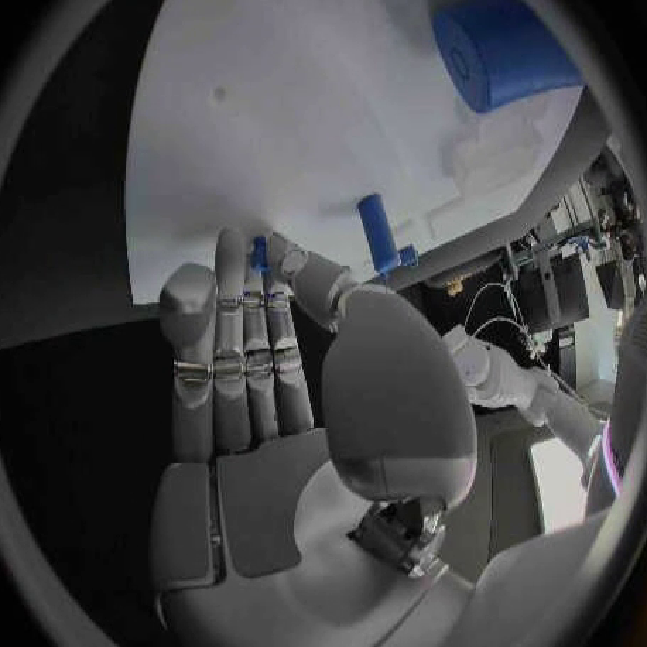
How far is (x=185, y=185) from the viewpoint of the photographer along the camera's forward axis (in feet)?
0.20

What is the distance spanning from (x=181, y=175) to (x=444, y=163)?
0.16 meters

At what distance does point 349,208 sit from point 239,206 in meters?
0.08

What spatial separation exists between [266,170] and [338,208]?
0.218 ft

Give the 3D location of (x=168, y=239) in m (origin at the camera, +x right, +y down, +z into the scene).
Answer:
(-0.093, -0.041, 0.086)

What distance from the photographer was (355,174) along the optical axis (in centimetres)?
10.1

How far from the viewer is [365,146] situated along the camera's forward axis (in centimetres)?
8.3

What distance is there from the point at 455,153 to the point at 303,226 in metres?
0.12

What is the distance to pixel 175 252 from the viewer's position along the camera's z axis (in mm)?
101

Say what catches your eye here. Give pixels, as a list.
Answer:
- small blue peg (260, 253)

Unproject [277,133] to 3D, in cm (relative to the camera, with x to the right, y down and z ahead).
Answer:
(-1.8, -6.3, 6.1)

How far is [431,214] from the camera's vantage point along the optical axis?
6.78 inches

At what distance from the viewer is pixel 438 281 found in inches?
51.44

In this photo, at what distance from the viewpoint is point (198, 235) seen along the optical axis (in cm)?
9.8

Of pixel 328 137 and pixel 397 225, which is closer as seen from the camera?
pixel 328 137

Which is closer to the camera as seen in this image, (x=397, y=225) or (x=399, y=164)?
(x=399, y=164)

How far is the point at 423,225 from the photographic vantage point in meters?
0.20

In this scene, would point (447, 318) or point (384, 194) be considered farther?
point (447, 318)
